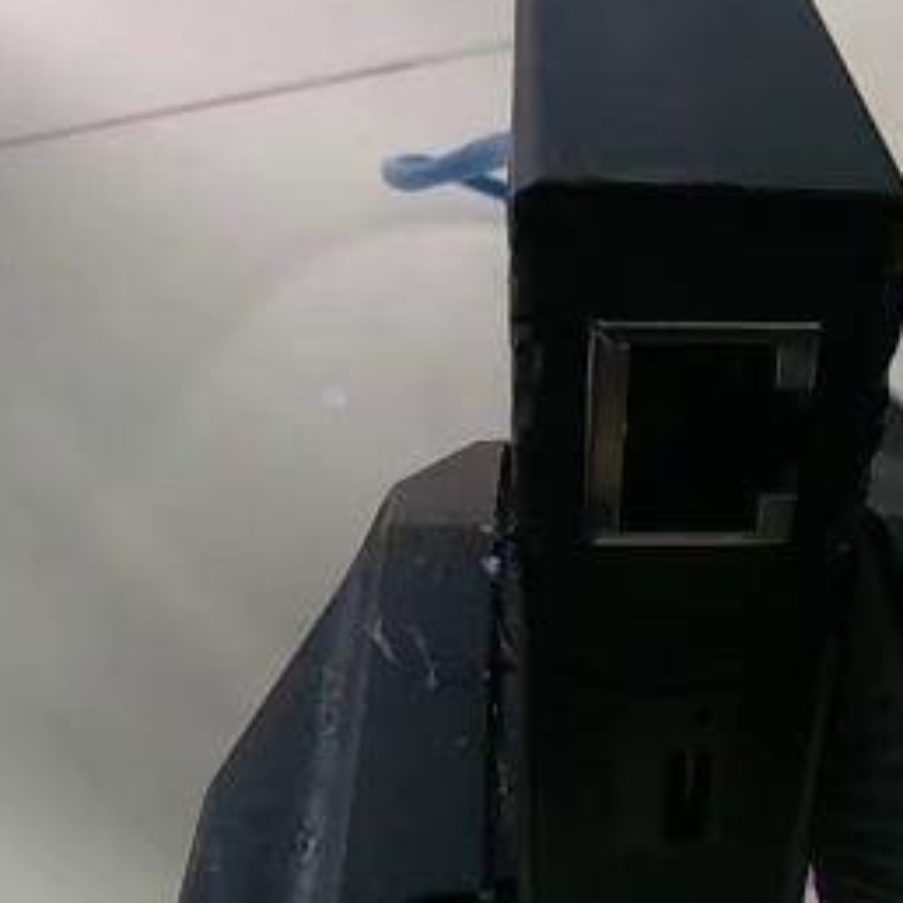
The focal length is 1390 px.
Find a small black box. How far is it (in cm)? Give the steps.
Pixel: (708, 194)
Edges: (516, 426), (880, 429)
Size in pixels = √((880 - 516)² + (429 - 426)²) = 364 px
Actual size ≈ 2.0 cm
Distance from the camera = focal length × actual size / size in pixels = 1390 × 2.0 / 364 = 7.6 cm
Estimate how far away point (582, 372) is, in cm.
7.5
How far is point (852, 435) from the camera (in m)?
0.076
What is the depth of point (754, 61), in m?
0.086
